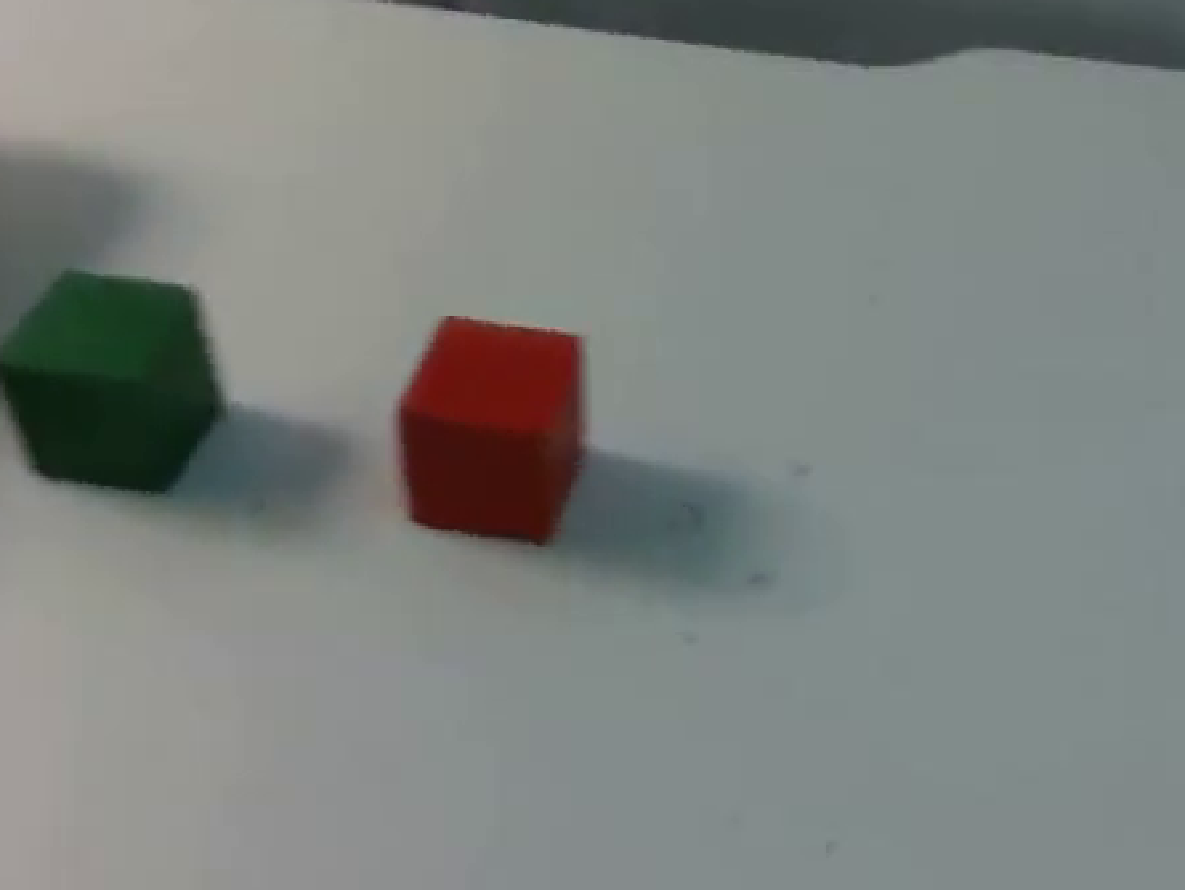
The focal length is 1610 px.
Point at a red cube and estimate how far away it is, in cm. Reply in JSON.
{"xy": [490, 426], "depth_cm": 50.6}
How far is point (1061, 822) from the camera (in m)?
0.47
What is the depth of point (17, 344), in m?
0.53
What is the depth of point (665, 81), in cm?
73.2
